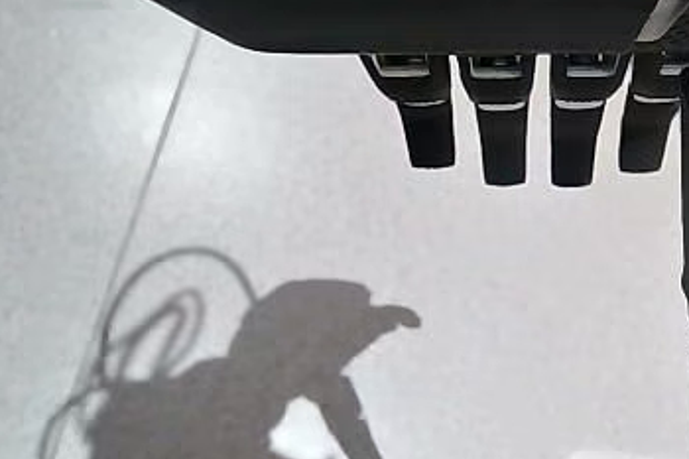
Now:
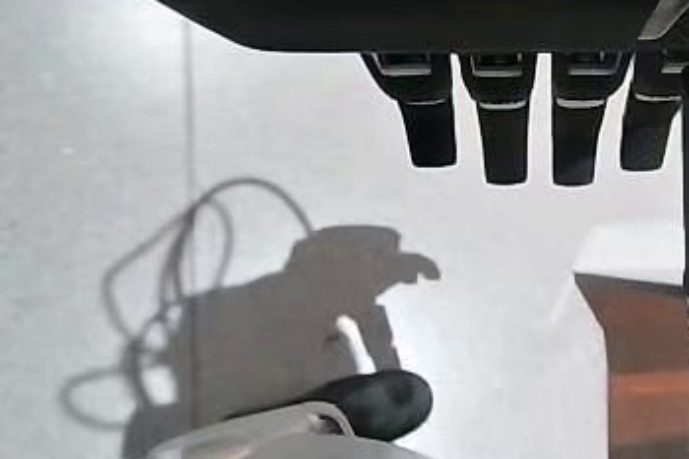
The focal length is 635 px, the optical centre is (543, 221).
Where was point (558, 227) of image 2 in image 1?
[528, 447]
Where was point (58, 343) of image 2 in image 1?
out of view
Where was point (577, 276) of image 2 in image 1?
out of view
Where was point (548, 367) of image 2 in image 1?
out of view
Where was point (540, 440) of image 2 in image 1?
out of view
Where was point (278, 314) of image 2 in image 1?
out of view
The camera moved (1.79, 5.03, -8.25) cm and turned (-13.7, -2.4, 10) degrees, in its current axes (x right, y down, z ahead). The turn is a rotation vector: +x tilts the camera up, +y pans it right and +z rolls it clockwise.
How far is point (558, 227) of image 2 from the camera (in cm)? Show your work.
Match in image 1: (528, 447)
Lens distortion: small
Without the rotation = (528, 447) rotated by (13.7, 2.4, -10) degrees = (579, 284)
Shift in y = 284 - 227 = 57 px
Pixels from centre = 284 - 221 = 63 px
Depth = (focal length * move down - pixels from centre * move ahead) / shift = (635 * 5.03 - 63 * (-8.25)) / 57 = (3194.05 - (-519.75)) / 57 = 3713.8 / 57 = 65.2 cm
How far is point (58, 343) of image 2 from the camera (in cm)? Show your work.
Match in image 1: out of view, so can't triangulate
Depth by eye: about 50.7 cm
